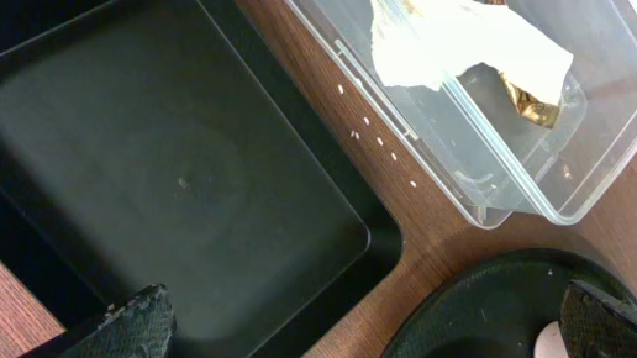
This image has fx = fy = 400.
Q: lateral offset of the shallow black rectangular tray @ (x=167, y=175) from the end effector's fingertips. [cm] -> I'd say 13.8 centimeters left.
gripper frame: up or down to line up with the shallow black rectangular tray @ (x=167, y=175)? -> Move down.
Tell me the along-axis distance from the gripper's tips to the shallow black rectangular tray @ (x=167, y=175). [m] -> 0.170 meters or so.
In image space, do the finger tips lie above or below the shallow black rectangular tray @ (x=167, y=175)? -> In the image, the finger tips are below the shallow black rectangular tray @ (x=167, y=175).
